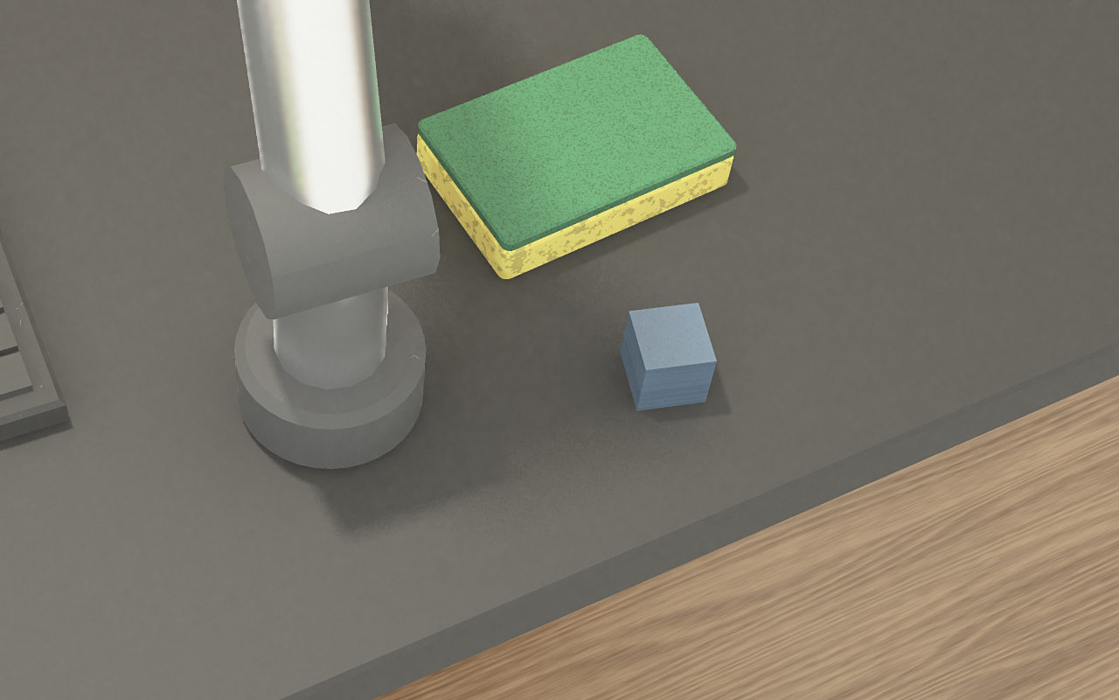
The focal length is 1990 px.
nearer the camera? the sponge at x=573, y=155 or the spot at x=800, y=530 sponge at x=573, y=155
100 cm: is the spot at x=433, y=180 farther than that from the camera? No
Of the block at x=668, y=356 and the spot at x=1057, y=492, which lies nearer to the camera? block at x=668, y=356
